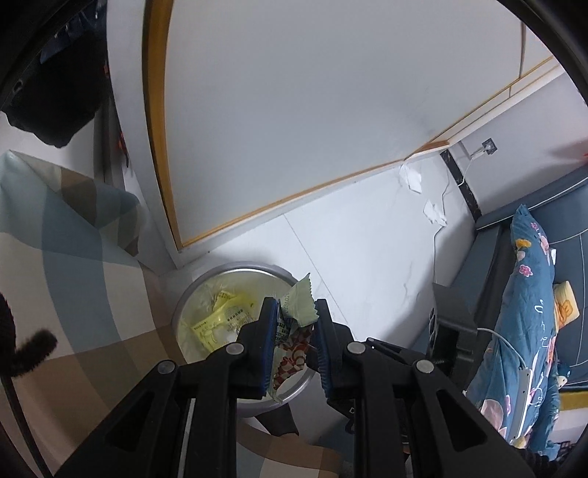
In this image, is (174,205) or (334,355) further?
(174,205)

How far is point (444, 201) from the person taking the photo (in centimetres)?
95.9

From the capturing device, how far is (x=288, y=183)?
0.377m

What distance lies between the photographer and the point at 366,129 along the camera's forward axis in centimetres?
30.0

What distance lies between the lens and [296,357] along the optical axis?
0.348ft

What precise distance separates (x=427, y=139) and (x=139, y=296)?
31.67 inches

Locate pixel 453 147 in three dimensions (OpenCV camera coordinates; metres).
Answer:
(0.997, -0.640, 1.042)

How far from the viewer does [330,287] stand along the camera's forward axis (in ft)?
1.931

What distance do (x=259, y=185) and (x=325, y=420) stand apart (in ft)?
1.907

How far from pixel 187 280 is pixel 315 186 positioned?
0.347m

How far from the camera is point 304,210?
616 millimetres

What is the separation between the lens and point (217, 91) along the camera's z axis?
108 millimetres

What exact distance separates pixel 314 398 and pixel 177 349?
43.0 cm

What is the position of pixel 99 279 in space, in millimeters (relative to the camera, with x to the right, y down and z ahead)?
(-140, 21, 118)

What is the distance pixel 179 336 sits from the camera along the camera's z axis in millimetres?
231

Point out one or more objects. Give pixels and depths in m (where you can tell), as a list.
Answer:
- checked cloth [74,275]
- grey round trash bin [235,268]: 0.284 m

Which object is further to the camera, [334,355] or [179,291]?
[179,291]

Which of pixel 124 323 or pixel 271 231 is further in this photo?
pixel 271 231
